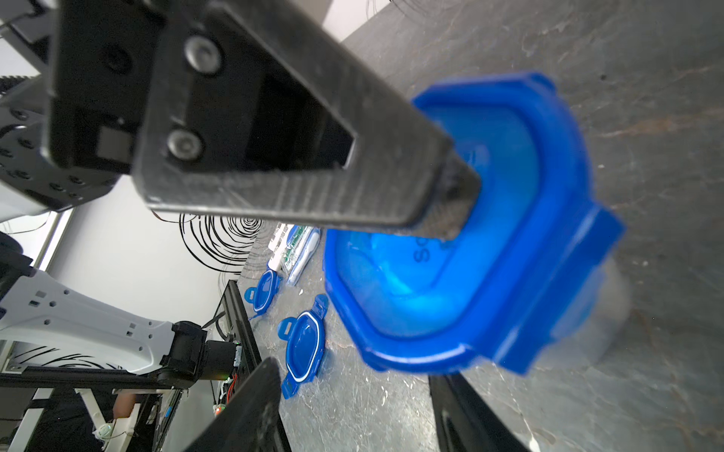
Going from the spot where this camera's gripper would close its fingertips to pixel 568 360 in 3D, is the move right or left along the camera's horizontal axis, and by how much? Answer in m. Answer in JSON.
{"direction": "right", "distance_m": 0.123}

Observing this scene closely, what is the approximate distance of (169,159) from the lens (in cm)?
6.7

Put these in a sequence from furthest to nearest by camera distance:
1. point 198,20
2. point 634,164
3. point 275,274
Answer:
point 275,274, point 634,164, point 198,20

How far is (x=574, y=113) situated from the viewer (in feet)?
0.613

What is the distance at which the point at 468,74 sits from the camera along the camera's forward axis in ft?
0.934

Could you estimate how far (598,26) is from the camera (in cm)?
19.5

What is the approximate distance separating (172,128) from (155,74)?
0.045ft

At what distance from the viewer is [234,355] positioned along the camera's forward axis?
0.480 metres

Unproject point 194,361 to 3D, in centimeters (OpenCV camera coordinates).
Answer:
(-27.5, 21.9, 43.4)

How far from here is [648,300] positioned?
0.428 ft

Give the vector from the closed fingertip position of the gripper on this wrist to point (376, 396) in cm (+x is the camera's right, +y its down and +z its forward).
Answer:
(2.0, 9.9, 14.1)

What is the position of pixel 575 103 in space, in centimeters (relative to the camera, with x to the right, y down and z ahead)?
(16.6, -8.5, 18.9)

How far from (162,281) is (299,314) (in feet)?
1.702

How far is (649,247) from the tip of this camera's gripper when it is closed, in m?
0.169

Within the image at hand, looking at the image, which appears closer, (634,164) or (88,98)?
(88,98)

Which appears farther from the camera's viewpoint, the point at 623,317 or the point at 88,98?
the point at 623,317

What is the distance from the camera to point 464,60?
298 mm

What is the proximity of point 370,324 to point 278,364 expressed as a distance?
383 millimetres

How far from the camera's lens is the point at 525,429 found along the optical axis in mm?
150

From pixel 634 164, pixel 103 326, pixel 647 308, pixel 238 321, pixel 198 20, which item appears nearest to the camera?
pixel 198 20

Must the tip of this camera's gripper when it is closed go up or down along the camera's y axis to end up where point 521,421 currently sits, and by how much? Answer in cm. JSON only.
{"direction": "down", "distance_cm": 6.0}

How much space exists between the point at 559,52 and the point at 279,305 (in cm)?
47.8

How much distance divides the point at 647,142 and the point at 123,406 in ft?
5.527

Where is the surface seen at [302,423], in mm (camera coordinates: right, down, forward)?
(-61, 221, 301)

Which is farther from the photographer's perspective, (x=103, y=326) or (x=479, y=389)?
(x=103, y=326)

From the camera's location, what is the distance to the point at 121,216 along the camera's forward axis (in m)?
0.612

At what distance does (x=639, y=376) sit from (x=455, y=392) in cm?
12.5
